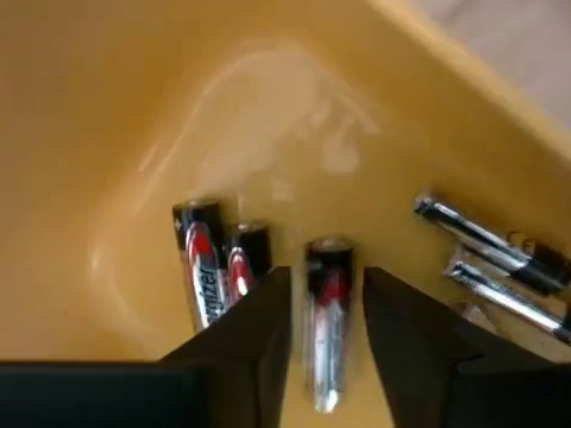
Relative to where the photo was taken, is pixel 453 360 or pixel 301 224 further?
pixel 301 224

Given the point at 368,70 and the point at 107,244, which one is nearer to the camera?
the point at 368,70

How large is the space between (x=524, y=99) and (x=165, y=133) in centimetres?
10.1

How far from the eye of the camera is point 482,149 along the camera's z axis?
10.0 cm

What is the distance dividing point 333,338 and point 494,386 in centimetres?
6.5

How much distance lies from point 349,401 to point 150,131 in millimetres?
104

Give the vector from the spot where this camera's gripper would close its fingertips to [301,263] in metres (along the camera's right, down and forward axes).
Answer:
(-0.009, -0.005, 0.009)

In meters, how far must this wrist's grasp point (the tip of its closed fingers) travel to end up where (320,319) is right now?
0.011

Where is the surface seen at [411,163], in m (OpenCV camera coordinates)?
(0.035, -0.014, 0.106)

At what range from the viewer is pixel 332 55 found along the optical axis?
0.104 m

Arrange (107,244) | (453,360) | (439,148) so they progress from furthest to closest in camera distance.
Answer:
(107,244) → (439,148) → (453,360)

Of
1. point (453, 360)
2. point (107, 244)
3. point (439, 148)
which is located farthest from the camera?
point (107, 244)

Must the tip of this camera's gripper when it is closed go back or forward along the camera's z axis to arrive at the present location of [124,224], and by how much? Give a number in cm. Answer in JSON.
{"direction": "forward", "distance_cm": 2.1}

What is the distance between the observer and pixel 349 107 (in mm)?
107

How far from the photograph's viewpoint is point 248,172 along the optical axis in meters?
0.119

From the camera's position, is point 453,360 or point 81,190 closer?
point 453,360

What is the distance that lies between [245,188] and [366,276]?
0.149 ft

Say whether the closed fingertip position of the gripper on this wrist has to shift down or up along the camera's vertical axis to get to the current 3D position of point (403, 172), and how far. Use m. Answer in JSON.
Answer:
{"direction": "up", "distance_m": 0.032}

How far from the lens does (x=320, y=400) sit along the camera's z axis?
115 mm

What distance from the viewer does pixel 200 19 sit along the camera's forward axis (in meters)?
0.102

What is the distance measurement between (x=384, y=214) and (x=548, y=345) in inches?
2.35

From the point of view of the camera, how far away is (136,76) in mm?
100

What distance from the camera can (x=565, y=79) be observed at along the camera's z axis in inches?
3.71

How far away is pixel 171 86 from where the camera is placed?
0.361 ft

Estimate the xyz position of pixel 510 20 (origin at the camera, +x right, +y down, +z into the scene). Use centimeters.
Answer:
(5.7, -4.9, 9.5)

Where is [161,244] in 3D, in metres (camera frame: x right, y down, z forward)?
(-0.041, 0.010, 0.130)
